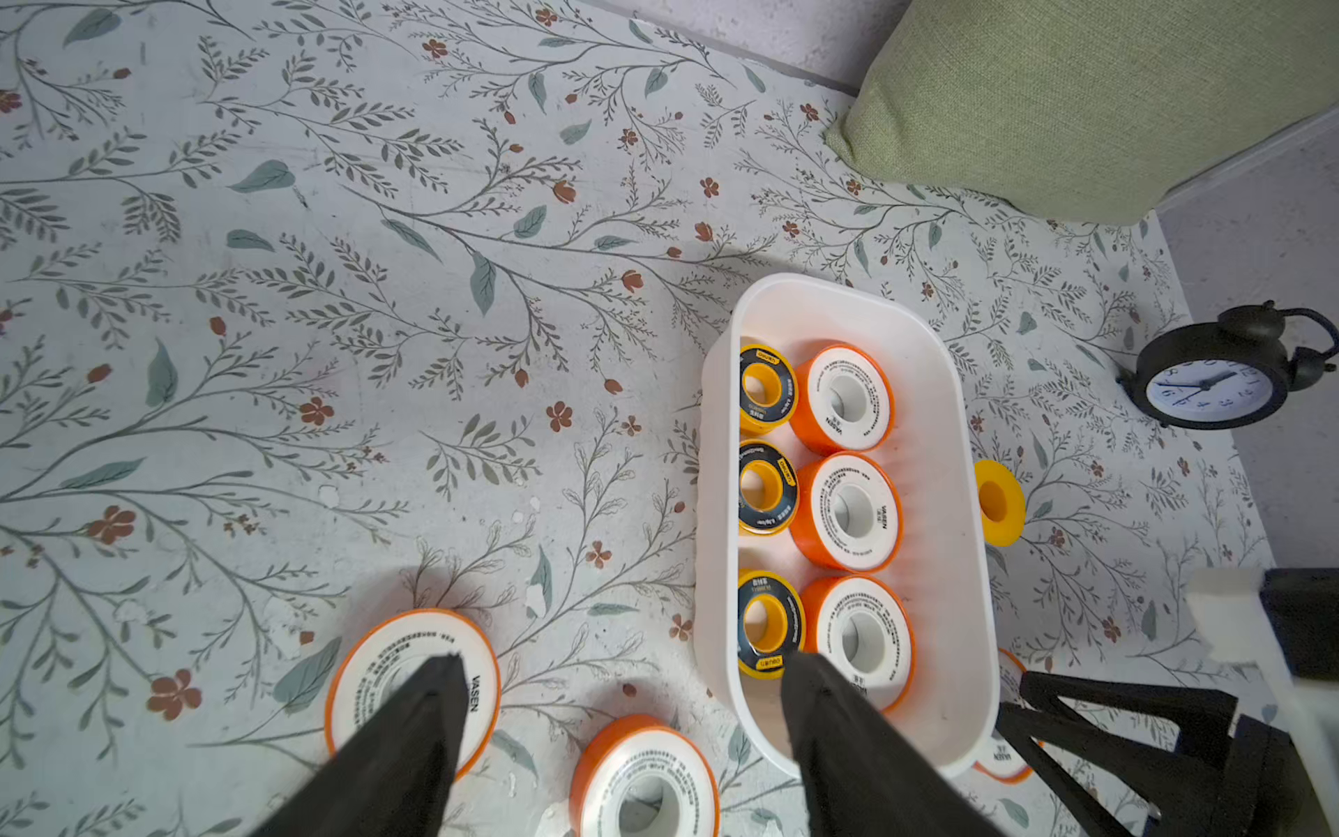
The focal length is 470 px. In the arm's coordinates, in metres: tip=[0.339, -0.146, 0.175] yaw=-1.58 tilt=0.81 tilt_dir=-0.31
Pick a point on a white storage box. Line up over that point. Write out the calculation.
White storage box: pixel (797, 312)
Going straight down, the gripper lands at: (543, 610)
Offset right in the image ≈ 0.148 m
Offset up in the image ≈ 0.168 m
Image right, in the arm's axes = (cos(yaw), sin(yaw)) = (cos(-1.58), sin(-1.58)) = (-0.009, -1.000)
Image up, in the arm's axes = (-sin(yaw), cos(yaw)) = (1.000, -0.009)
Move = offset right × image right + offset up × image up = 0.148 × (-0.009, -1.000) + 0.168 × (1.000, -0.009) = (0.167, -0.150) m
New position = tip + move = (0.339, -0.146) + (0.167, -0.150) = (0.506, -0.296) m
Length of the move = √(0.167² + (-0.150)²) = 0.224 m
Already lined up (within 0.02 m)? 0.224 ≥ 0.02, so no
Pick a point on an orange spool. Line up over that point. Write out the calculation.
Orange spool: pixel (844, 411)
Going straight down, the gripper lands at: (543, 610)
Offset right in the image ≈ 0.207 m
Offset up in the image ≈ 0.122 m
Image right, in the arm's axes = (cos(yaw), sin(yaw)) = (cos(-1.58), sin(-1.58)) = (-0.009, -1.000)
Image up, in the arm's axes = (-sin(yaw), cos(yaw)) = (1.000, -0.009)
Move = offset right × image right + offset up × image up = 0.207 × (-0.009, -1.000) + 0.122 × (1.000, -0.009) = (0.120, -0.208) m
New position = tip + move = (0.339, -0.146) + (0.120, -0.208) = (0.459, -0.354) m
Length of the move = √(0.120² + (-0.208)²) = 0.240 m
Already lined up (within 0.02 m)? 0.240 ≥ 0.02, so no
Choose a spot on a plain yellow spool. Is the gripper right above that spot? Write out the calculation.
Plain yellow spool: pixel (1001, 501)
Going straight down, the gripper lands at: (543, 610)
Offset right in the image ≈ 0.321 m
Offset up in the image ≈ 0.063 m
Image right, in the arm's axes = (cos(yaw), sin(yaw)) = (cos(-1.58), sin(-1.58)) = (-0.009, -1.000)
Image up, in the arm's axes = (-sin(yaw), cos(yaw)) = (1.000, -0.009)
Move = offset right × image right + offset up × image up = 0.321 × (-0.009, -1.000) + 0.063 × (1.000, -0.009) = (0.060, -0.322) m
New position = tip + move = (0.339, -0.146) + (0.060, -0.322) = (0.399, -0.468) m
Length of the move = √(0.060² + (-0.322)²) = 0.328 m
Lined up (within 0.02 m)? 0.328 ≥ 0.02, so no
